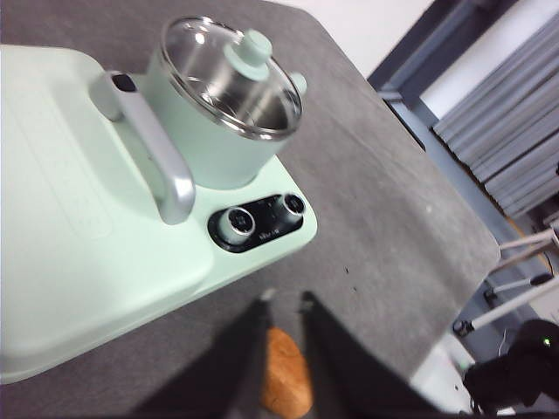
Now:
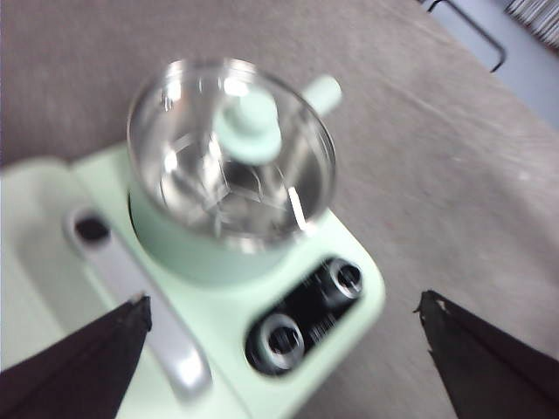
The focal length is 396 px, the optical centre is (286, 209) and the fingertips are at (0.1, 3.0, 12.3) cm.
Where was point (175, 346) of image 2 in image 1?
[175, 167]
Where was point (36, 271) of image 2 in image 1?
[66, 107]
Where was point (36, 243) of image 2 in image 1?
[68, 92]
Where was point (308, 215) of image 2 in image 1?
[276, 129]
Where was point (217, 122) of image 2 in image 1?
[226, 51]
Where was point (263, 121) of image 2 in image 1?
[261, 52]
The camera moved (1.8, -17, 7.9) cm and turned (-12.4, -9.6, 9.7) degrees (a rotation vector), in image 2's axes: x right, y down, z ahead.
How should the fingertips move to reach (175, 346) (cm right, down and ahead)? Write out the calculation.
Match in image 1: (175, 167)
Lens distortion: small
With the camera's turn undone = (175, 167) rotated by (12.4, 9.6, -9.7) degrees = (228, 94)
Disparity in y = 94 - 346 = -252 px
Pixels from centre = 94 - 209 = -115 px
Depth = (focal length * move down - pixels from centre * move ahead) / disparity = (396 * (-17) - (-115) * 7.9) / (-252) = (-6732 - (-908.5)) / (-252) = -5823.5 / (-252) = 23.1 cm
Right of the camera = (x - centre x) * depth / focal length = (175 - 286) * 23.1 / 396 = -6.5 cm
Down from the camera = (y - centre y) * depth / focal length = (346 - 209) * 23.1 / 396 = 8.0 cm
Offset = (right, down, depth) - fingertips = (-6.5, 8.0, 23.1) - (0.1, 3.0, 12.3) = (-6.6, 5.0, 10.8) cm
Would the fingertips close on that exact spot? no
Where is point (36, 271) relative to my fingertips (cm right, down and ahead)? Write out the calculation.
Match in image 1: (66, 107)
Lens distortion: small
With the camera's turn undone = (66, 107) rotated by (12.4, 9.6, -9.7) degrees = (114, 56)
Disparity in y = 56 - 271 = -215 px
Pixels from centre = 56 - 209 = -153 px
Depth = (focal length * move down - pixels from centre * move ahead) / disparity = (396 * (-17) - (-153) * 7.9) / (-215) = (-6732 - (-1208.7)) / (-215) = -5523.3 / (-215) = 25.7 cm
Right of the camera = (x - centre x) * depth / focal length = (36 - 286) * 25.7 / 396 = -16.2 cm
Down from the camera = (y - centre y) * depth / focal length = (271 - 209) * 25.7 / 396 = 4.0 cm
Offset = (right, down, depth) - fingertips = (-16.2, 4.0, 25.7) - (0.1, 3.0, 12.3) = (-16.3, 1.0, 13.4) cm
Would the fingertips close on that exact spot? no
